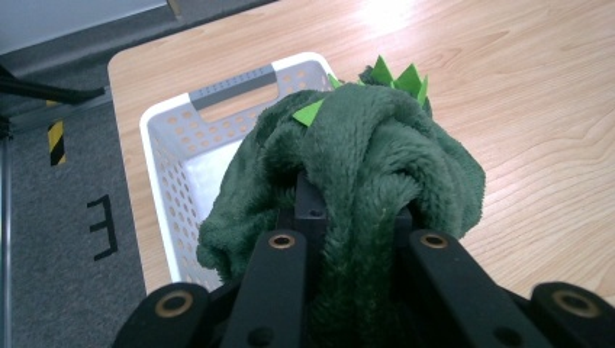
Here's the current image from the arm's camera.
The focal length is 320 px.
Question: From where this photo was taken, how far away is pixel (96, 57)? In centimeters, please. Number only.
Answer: 122.9

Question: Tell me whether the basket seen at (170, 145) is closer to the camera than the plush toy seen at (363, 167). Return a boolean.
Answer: false

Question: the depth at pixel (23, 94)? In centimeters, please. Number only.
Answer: 100.9

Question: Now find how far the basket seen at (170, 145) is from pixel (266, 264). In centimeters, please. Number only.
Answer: 27.0

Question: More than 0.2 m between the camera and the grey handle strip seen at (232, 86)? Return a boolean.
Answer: true

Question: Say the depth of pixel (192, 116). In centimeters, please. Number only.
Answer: 28.9

